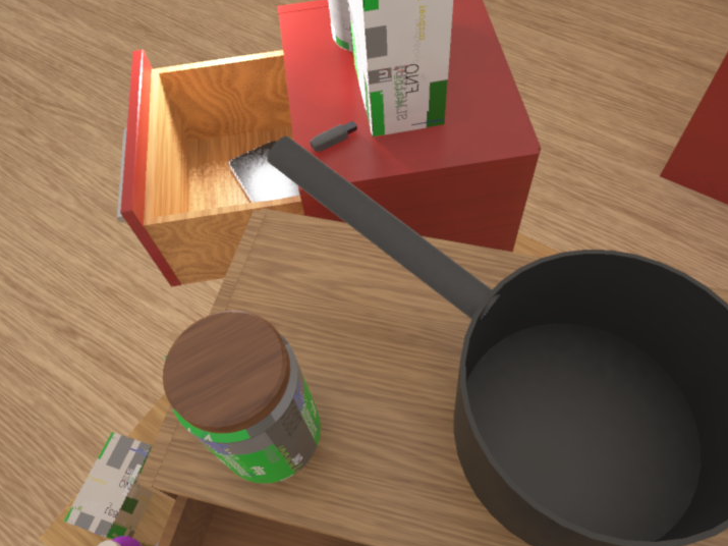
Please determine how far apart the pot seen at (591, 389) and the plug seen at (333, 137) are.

31.9 cm

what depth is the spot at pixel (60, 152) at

227.5 cm

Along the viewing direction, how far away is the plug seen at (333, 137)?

56.6 cm

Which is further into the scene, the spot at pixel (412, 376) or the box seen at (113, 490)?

the box seen at (113, 490)

